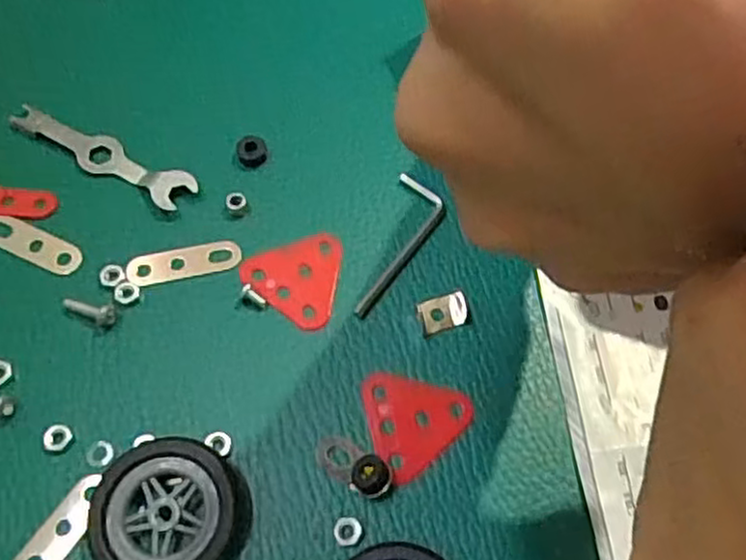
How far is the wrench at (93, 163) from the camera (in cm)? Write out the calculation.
Opposite edges: (16, 114), (194, 195)
Physical size across the line of sight ≈ 6.4 cm
Size in pixels = √((194 - 16)² + (195 - 114)²) = 196 px
Focal length ≈ 720 px
Distance = focal length × physical size / size in pixels = 720 × 6.4 / 196 = 23.5 cm
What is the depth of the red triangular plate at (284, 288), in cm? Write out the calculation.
Opposite edges: (238, 271), (340, 271)
Physical size across the line of sight ≈ 3.1 cm
Size in pixels = 340 - 238 = 102 px
Distance = focal length × physical size / size in pixels = 720 × 3.1 / 102 = 21.9 cm
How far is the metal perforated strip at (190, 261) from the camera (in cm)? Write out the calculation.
Opposite edges: (125, 275), (241, 252)
Physical size across the line of sight ≈ 3.6 cm
Size in pixels = √((241 - 125)² + (275 - 252)²) = 118 px
Distance = focal length × physical size / size in pixels = 720 × 3.6 / 118 = 22.0 cm
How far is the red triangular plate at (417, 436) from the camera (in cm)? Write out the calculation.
Opposite edges: (398, 375), (398, 487)
Physical size across the line of sight ≈ 3.1 cm
Size in pixels = 487 - 375 = 112 px
Distance = focal length × physical size / size in pixels = 720 × 3.1 / 112 = 19.9 cm
